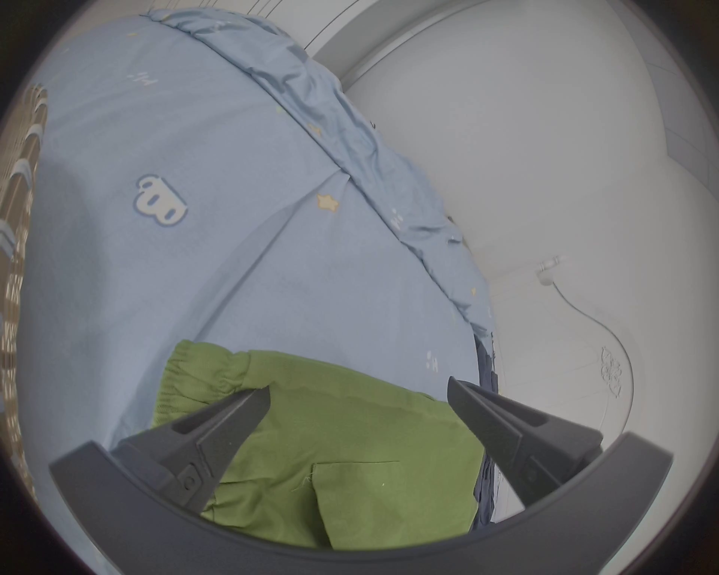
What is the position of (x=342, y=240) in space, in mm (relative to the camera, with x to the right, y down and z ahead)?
(-21, -60, 243)

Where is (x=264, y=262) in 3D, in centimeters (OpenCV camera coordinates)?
(-7.9, -2.1, 15.2)

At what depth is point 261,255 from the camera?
0.152 m

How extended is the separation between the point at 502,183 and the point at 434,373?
4.780 feet

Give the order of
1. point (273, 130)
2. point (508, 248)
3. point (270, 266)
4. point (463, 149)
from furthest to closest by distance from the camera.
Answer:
point (508, 248)
point (463, 149)
point (273, 130)
point (270, 266)

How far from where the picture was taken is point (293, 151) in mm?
233

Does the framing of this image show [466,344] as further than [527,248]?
No

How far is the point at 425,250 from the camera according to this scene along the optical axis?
422 millimetres

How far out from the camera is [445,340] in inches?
15.42

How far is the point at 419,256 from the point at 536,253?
1215 millimetres

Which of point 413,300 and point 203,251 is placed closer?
point 203,251

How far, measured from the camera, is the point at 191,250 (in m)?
0.109

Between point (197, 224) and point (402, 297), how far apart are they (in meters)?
0.280

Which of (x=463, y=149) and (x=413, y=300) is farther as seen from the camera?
(x=463, y=149)

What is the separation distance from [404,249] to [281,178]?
0.270 metres

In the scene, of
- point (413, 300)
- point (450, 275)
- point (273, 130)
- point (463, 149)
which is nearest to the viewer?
point (273, 130)

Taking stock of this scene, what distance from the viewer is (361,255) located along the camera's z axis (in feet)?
0.863

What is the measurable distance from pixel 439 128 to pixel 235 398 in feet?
4.792

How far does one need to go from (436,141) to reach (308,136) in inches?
45.19

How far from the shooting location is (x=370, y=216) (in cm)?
33.4

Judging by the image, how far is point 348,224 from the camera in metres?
0.267

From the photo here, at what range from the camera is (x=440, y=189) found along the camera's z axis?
1.219 m

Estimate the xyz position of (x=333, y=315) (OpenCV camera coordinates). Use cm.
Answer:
(-2.5, 2.7, 19.0)
